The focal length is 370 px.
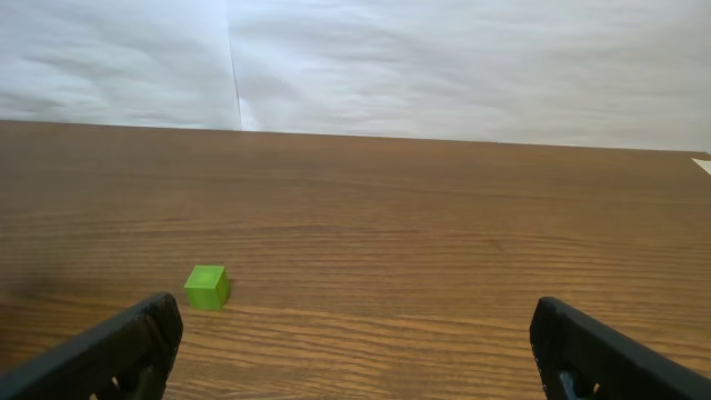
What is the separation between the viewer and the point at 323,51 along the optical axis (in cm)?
57.1

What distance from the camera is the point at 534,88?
22.89 inches

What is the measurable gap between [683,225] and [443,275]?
0.323 metres

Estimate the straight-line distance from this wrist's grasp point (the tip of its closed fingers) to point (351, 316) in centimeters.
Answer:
22.0

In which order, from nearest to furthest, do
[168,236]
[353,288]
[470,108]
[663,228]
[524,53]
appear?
[353,288] < [168,236] < [663,228] < [524,53] < [470,108]

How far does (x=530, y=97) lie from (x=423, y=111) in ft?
0.565

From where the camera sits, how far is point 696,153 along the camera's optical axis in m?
0.615

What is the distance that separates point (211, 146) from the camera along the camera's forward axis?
596 millimetres

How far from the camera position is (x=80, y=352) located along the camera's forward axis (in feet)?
0.226

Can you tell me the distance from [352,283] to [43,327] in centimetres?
25.5

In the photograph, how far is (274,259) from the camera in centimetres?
36.9

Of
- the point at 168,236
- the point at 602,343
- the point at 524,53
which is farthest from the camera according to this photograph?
the point at 524,53

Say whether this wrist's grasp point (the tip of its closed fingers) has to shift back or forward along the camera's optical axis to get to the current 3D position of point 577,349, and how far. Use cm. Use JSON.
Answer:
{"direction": "back", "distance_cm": 2.1}

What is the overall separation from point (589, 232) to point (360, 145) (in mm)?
349

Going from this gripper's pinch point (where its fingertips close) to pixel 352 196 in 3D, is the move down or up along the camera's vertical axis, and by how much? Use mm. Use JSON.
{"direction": "up", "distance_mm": 41}

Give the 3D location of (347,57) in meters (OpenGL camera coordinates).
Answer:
(-0.011, 0.232, -0.574)

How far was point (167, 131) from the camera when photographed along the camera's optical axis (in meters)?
0.641

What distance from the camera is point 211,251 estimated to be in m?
0.377

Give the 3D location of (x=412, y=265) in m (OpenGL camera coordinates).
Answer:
(0.059, -0.061, -0.366)

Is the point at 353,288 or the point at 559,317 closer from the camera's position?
the point at 559,317

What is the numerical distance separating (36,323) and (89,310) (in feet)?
0.118

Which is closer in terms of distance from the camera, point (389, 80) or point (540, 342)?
point (540, 342)

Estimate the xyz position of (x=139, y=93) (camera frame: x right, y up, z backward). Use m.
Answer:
(-0.373, 0.191, -0.628)

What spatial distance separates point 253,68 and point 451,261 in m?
0.443

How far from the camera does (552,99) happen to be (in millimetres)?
589

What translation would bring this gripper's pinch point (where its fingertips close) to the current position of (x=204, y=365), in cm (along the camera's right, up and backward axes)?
(-11.0, -8.8, -16.7)

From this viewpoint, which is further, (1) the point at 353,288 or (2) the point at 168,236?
(2) the point at 168,236
